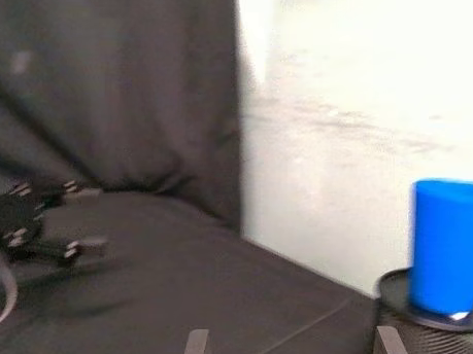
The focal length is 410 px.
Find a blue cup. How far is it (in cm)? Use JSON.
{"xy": [460, 215], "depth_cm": 24.5}
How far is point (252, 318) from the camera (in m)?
0.43
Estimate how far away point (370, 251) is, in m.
0.81
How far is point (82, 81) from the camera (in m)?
0.73
